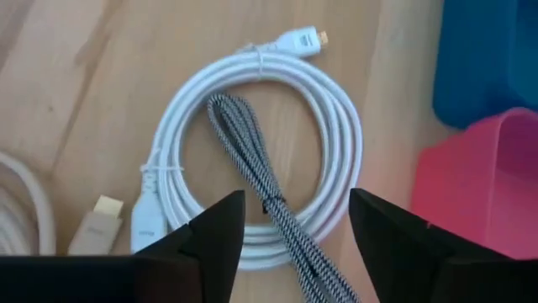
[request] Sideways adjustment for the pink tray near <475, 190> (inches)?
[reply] right: 4.0 in
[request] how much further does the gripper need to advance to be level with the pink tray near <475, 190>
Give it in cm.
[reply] 3.6 cm
